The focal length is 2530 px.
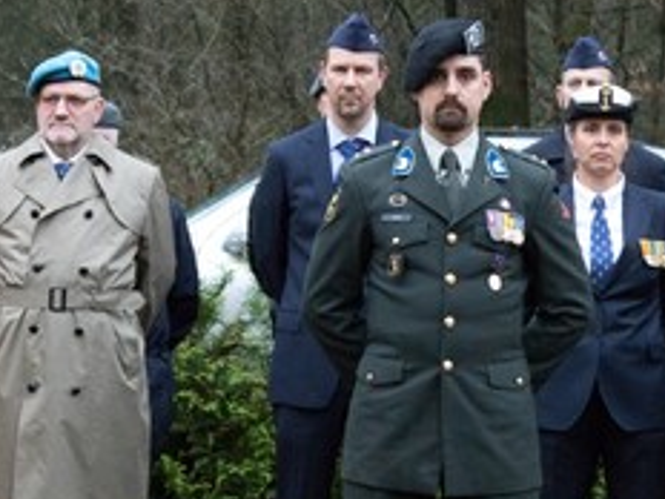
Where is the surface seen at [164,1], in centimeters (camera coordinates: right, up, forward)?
(-155, 229, 2345)

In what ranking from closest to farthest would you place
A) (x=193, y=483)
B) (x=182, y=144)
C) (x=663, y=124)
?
(x=193, y=483) → (x=182, y=144) → (x=663, y=124)

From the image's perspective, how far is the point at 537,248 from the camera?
6894mm

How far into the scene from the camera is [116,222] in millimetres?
8795

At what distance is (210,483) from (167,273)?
2637 mm

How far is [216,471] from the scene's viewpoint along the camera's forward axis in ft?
37.4

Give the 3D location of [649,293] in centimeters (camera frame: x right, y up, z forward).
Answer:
(109, -15, 870)

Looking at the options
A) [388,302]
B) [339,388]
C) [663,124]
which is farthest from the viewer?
[663,124]

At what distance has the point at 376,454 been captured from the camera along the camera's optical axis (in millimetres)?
6750

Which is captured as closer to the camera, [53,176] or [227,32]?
[53,176]

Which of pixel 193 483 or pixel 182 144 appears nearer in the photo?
pixel 193 483

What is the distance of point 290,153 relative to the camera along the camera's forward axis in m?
8.76

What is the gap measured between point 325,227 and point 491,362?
0.60 metres

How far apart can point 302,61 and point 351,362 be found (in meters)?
15.9

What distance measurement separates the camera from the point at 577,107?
868 cm

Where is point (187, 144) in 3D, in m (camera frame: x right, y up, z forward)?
(-1.15, 0.83, 20.15)

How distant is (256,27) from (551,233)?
16.0 m

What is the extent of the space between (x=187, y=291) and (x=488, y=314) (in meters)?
2.81

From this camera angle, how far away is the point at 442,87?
6.83 m

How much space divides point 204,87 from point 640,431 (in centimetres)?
1352

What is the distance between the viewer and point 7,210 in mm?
8792

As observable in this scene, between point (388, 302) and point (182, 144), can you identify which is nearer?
point (388, 302)

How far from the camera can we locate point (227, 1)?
75.0 feet
